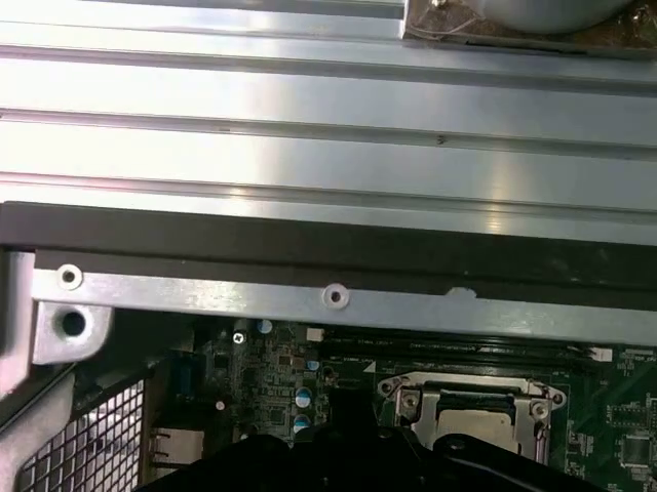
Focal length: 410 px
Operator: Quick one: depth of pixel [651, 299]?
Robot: Roughly 7.4 centimeters.
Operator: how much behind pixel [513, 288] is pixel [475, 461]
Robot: Roughly 2.6 centimeters.
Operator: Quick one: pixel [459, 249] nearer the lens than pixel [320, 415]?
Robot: Yes.
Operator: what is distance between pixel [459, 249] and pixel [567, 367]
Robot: Roughly 19.1 centimeters.
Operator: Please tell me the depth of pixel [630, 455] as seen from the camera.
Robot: Roughly 22.0 centimeters.
